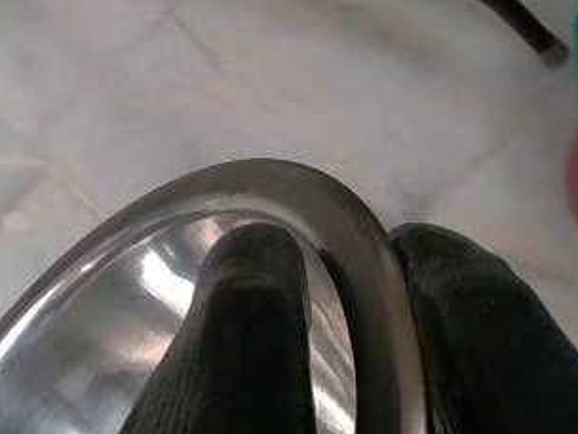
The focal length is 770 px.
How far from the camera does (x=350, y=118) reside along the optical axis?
2.524 ft

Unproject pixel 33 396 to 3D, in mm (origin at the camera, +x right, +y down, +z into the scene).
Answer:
(-59, 41, 170)

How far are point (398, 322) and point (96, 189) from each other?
67.3cm

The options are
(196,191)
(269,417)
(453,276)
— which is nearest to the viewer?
(269,417)

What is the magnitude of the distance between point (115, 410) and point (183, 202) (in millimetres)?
57

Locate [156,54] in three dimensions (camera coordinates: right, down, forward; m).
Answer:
(-0.136, -0.165, 0.773)

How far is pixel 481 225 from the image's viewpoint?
2.447ft

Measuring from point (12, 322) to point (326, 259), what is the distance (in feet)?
0.345

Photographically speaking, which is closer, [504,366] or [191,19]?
[504,366]

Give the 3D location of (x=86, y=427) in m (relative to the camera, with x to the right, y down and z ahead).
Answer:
(-0.047, 0.048, 0.172)

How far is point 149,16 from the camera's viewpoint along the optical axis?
78.6 cm

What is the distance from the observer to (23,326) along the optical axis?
17.1cm

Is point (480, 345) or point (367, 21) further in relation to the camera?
point (367, 21)

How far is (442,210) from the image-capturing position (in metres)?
0.748

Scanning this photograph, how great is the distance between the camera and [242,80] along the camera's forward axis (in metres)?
0.771

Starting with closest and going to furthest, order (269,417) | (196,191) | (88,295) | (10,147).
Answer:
(269,417)
(196,191)
(88,295)
(10,147)

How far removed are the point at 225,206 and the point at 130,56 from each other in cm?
67.3

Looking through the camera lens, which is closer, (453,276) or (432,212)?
(453,276)

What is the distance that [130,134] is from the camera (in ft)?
2.439

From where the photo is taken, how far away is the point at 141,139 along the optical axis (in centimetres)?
74.2

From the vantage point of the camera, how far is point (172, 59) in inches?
30.41

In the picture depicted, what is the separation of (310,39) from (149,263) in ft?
2.175

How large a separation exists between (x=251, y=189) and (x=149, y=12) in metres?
0.709
